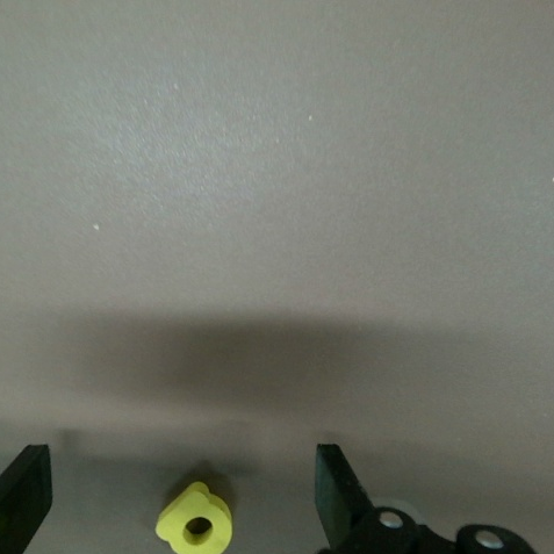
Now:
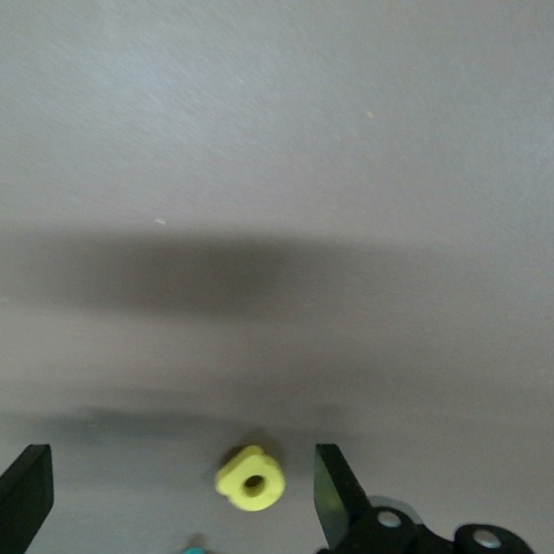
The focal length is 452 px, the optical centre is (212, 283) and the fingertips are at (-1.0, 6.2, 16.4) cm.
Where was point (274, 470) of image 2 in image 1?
[221, 512]
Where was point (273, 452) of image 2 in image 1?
[221, 491]
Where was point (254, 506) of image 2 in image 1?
out of view
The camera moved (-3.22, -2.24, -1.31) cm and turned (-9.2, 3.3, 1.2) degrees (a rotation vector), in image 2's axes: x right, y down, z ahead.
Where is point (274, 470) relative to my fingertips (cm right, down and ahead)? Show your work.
Match in image 1: (221, 512)
Lens distortion: small
With the camera's turn undone = (221, 512) rotated by (9.2, -3.3, -1.2) degrees = (199, 427)
Shift in x = 199 - 274 = -75 px
Pixels from centre = 199 - 212 = -13 px
Depth = (focal length × move right - pixels from centre × move ahead) / shift = (452 × (-3.22) - (-13) × (-1.31)) / (-75) = (-1455.44 - 17.03) / (-75) = -1472.47 / (-75) = 19.6 cm
Right of the camera = (x - centre x) × depth / focal length = (274 - 212) × 19.6 / 452 = 2.7 cm
Down from the camera = (y - centre y) × depth / focal length = (470 - 283) × 19.6 / 452 = 8.1 cm
From the fingertips = (right, down, depth) - fingertips = (2.7, 8.1, 19.6) - (-1.0, 6.2, 16.4) = (3.7, 1.9, 3.2) cm
Between the fingers? no
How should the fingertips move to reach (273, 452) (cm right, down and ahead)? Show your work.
Match in image 1: (221, 491)
Lens distortion: small
With the camera's turn undone = (221, 491) rotated by (9.2, -3.3, -1.2) degrees = (199, 409)
Shift in x = 199 - 273 = -74 px
Pixels from centre = 199 - 212 = -13 px
Depth = (focal length × move right - pixels from centre × move ahead) / shift = (452 × (-3.22) - (-13) × (-1.31)) / (-74) = (-1455.44 - 17.03) / (-74) = -1472.47 / (-74) = 19.9 cm
Right of the camera = (x - centre x) × depth / focal length = (273 - 212) × 19.9 / 452 = 2.7 cm
Down from the camera = (y - centre y) × depth / focal length = (452 - 283) × 19.9 / 452 = 7.4 cm
From the fingertips = (right, down, depth) - fingertips = (2.7, 7.4, 19.9) - (-1.0, 6.2, 16.4) = (3.7, 1.2, 3.5) cm
Between the fingers? no
